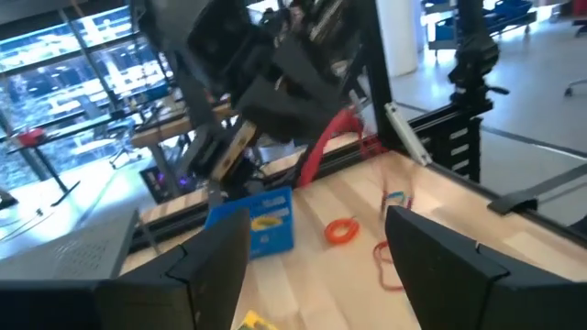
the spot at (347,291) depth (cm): 37.0
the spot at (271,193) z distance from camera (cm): 54.3
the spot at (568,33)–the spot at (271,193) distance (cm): 542.6
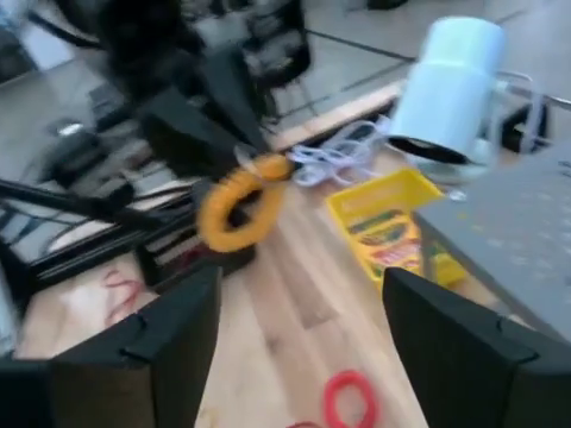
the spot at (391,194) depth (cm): 48.0
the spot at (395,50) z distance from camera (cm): 306.5
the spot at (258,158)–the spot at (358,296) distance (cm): 27.2
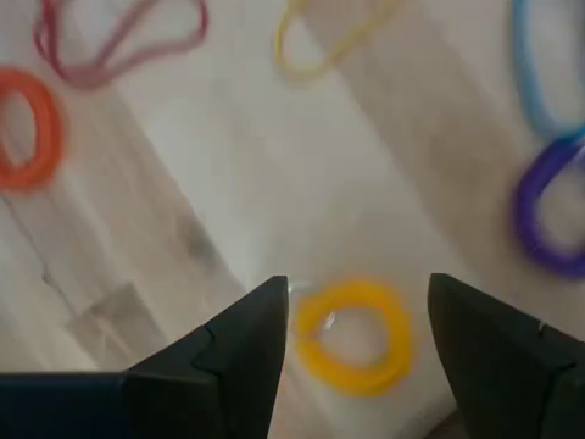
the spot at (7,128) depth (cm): 19.8
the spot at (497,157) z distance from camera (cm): 16.0
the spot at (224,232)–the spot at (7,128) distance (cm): 11.7
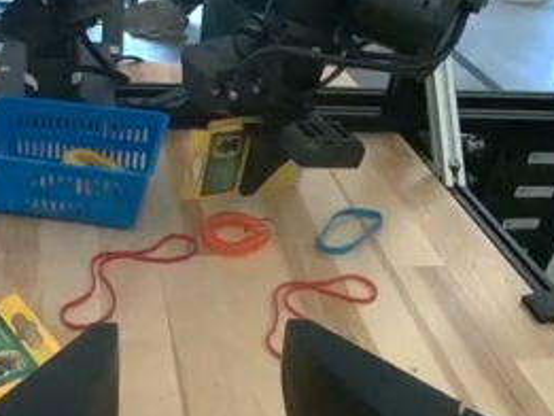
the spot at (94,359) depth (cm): 8.5
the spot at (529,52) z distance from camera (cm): 364.7
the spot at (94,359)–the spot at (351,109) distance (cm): 68.9
